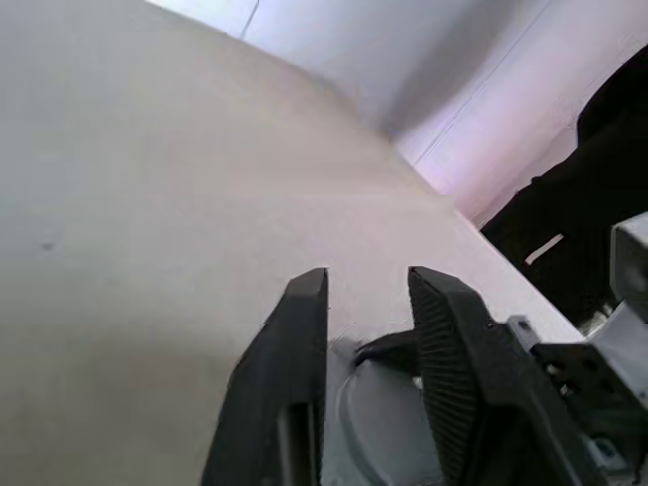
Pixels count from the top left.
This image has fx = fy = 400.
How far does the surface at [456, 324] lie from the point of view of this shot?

About 6.9cm

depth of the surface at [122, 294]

About 16.4cm

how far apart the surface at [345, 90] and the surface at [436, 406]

About 71.7cm

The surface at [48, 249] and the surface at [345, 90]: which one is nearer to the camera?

The surface at [48, 249]

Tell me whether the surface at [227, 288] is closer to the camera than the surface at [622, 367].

No

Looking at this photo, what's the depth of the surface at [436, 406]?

About 7.5cm

